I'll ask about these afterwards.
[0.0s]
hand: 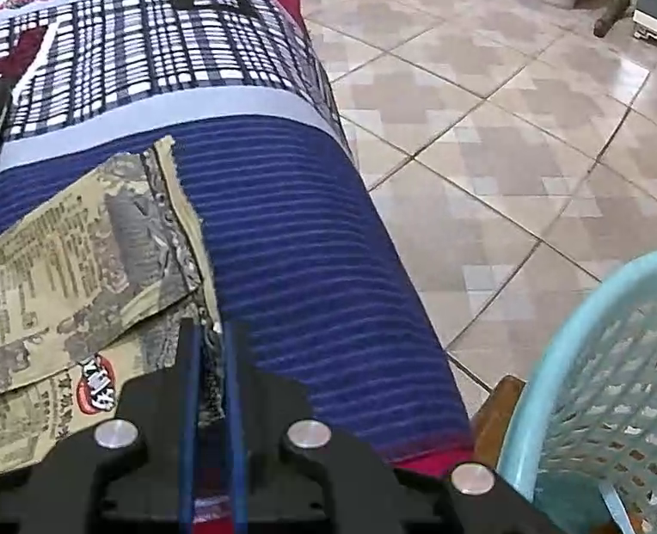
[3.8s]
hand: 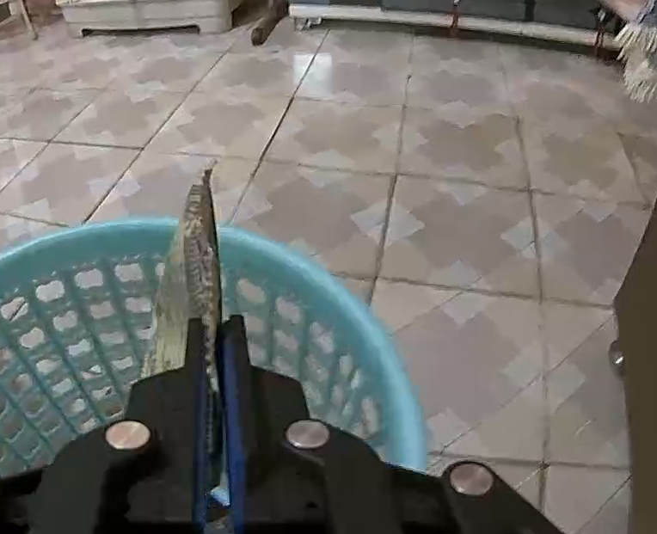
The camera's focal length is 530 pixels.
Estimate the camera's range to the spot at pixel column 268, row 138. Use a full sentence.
The spot at pixel column 268, row 138 appears at a camera distance of 49.3 in.

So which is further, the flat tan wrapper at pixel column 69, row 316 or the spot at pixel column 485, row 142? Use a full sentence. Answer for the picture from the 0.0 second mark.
Of the flat tan wrapper at pixel column 69, row 316 and the spot at pixel column 485, row 142, the one with the larger depth is the spot at pixel column 485, row 142.

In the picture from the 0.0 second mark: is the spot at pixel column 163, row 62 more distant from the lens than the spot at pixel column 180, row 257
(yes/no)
yes

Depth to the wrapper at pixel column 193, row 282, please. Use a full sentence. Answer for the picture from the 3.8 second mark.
The z-distance from the camera to the wrapper at pixel column 193, row 282 is 4.8 in.

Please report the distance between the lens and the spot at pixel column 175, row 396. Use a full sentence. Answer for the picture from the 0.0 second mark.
The distance from the camera to the spot at pixel column 175, row 396 is 3.5 in.

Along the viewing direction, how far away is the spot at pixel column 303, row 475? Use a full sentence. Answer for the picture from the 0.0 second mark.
The spot at pixel column 303, row 475 sits 3.0 in from the camera.

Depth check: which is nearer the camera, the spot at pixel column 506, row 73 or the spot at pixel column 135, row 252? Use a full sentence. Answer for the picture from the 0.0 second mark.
Between the spot at pixel column 506, row 73 and the spot at pixel column 135, row 252, the lens is nearest to the spot at pixel column 135, row 252.

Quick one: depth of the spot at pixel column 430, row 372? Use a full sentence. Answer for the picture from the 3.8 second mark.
The spot at pixel column 430, row 372 has a depth from the camera of 31.5 in.

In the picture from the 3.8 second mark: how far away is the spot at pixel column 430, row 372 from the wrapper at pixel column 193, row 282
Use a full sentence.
distance from the wrapper at pixel column 193, row 282 to the spot at pixel column 430, row 372 is roughly 28.4 in

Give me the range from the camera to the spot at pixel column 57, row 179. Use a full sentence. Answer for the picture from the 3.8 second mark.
The depth of the spot at pixel column 57, row 179 is 45.0 in.

